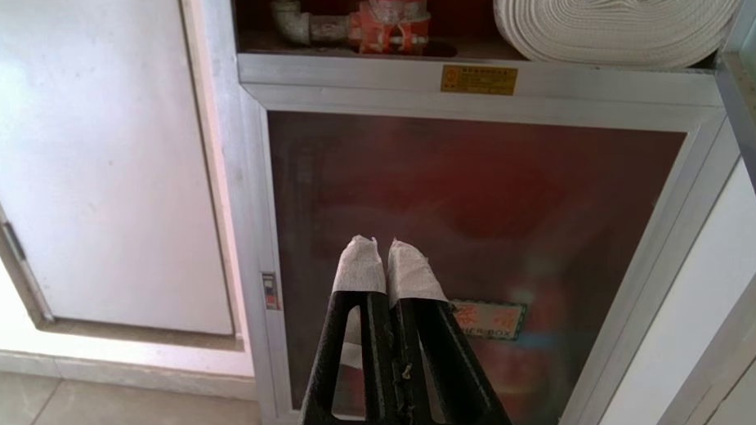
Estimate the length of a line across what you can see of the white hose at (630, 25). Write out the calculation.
True size: about 26.2 cm
Edge pixels: (498, 25), (729, 25)
Apparent size = 729 - 498 = 231 px
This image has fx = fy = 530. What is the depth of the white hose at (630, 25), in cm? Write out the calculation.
Distance = focal length * true size / apparent size = 530 * 26.2 / 231 = 60.1 cm
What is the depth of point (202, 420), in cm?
141.2
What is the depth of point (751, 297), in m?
0.650
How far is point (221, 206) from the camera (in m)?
1.123
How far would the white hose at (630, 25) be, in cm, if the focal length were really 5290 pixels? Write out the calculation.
Distance = focal length * true size / apparent size = 5290 * 26.2 / 231 = 600.0 cm
